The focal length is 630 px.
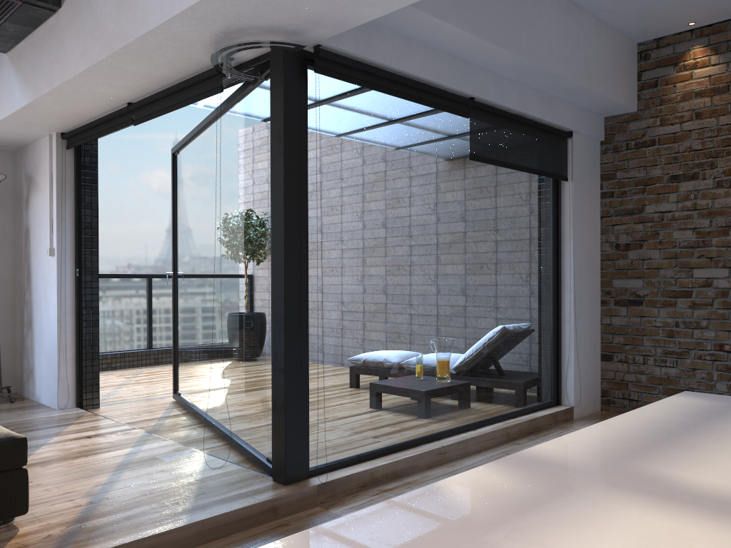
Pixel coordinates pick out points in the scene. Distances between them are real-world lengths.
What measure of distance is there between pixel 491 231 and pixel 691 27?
2138 millimetres

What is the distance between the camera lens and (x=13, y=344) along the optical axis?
5.37 meters

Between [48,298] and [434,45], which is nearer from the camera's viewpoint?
[434,45]

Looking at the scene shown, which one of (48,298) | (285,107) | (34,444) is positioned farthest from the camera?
(48,298)

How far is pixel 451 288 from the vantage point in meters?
3.89

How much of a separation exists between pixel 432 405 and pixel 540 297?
1.40 metres

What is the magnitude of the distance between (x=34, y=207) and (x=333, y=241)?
308 centimetres

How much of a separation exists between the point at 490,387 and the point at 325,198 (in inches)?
72.2

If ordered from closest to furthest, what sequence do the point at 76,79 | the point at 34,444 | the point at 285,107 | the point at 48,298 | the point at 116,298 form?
the point at 285,107, the point at 76,79, the point at 34,444, the point at 48,298, the point at 116,298

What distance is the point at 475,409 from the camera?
4.07 m

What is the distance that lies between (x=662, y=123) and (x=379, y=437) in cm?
321

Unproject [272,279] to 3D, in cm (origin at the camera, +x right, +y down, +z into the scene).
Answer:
(-44, -2, 299)

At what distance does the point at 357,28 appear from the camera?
3.08 m

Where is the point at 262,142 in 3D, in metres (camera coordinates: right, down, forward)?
(-0.53, -0.73, 3.25)

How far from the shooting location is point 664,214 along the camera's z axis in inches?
185

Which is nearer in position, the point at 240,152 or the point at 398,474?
the point at 398,474

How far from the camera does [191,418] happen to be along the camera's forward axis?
4.53m

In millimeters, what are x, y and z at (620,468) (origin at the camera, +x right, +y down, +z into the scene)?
(332, 241, 825)

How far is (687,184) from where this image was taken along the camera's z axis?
4.59 metres

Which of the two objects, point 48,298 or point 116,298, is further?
point 116,298

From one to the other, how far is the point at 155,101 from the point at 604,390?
3902mm

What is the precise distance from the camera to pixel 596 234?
16.4ft

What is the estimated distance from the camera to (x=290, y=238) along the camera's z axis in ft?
9.67
